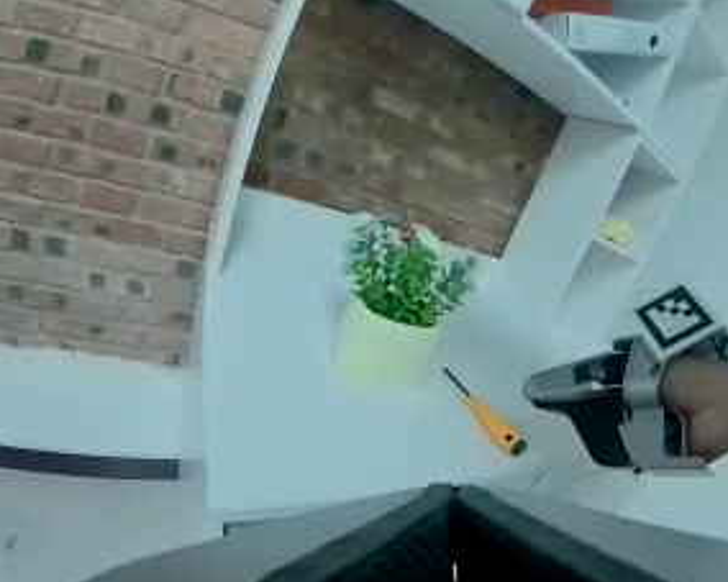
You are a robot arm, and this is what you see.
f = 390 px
Q: depth of point (603,249) relative to the screwdriver located at (496,419), how much more
[mm] Reply in plain English.
A: Relative to the camera, point (603,249) is deeper than the screwdriver located at (496,419) by 555 millimeters.
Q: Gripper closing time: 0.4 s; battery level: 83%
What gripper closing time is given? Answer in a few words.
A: 0.4 s
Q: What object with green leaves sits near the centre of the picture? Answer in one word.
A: Plant
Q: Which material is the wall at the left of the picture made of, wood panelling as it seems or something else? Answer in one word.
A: Brick
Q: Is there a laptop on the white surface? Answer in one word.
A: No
